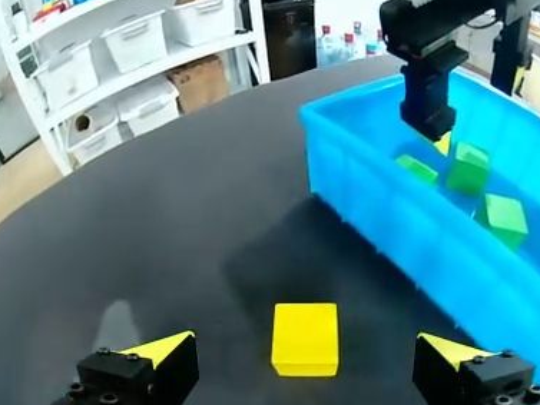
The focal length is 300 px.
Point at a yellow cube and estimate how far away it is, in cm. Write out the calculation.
Pixel: (307, 341)
Opposite edges: (272, 340), (338, 340)
Span in the image = 338 - 272 = 66 px
Real span ≈ 3.0 cm
Distance from the camera = focal length × real span / span in the image = 300 × 3.0 / 66 = 13.6 cm
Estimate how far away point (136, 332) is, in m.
0.16
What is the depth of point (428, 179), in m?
0.19
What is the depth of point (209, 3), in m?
1.00
